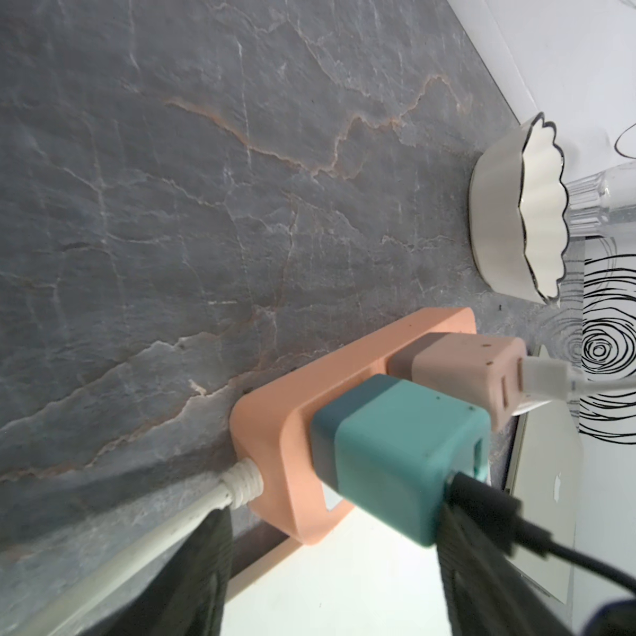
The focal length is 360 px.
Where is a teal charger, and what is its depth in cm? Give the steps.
Pixel: (397, 435)
Edge pixels: (362, 508), (435, 391)
Size in pixels = √((435 - 362)² + (508 - 391)²) = 138 px
Actual size ≈ 4.2 cm
Depth = focal length · actual size / size in pixels = 360 · 4.2 / 138 = 11.0 cm
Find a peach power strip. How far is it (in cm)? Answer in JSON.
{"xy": [270, 418], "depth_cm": 11.8}
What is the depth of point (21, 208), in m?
0.09
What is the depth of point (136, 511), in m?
0.11
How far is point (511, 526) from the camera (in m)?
0.08
